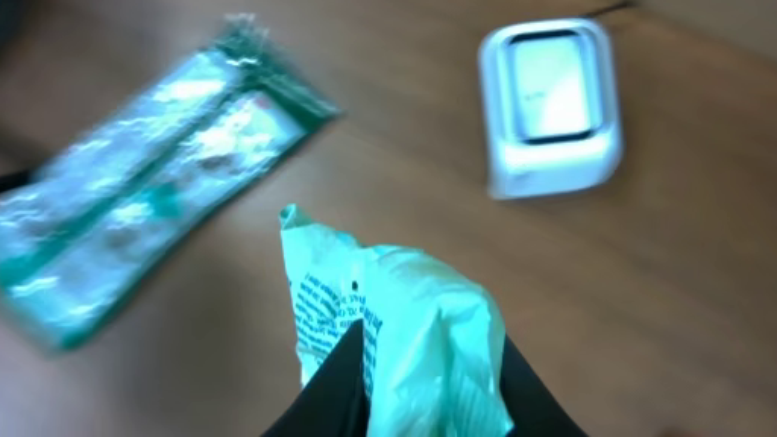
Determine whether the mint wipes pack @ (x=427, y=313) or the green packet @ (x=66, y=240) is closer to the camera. the mint wipes pack
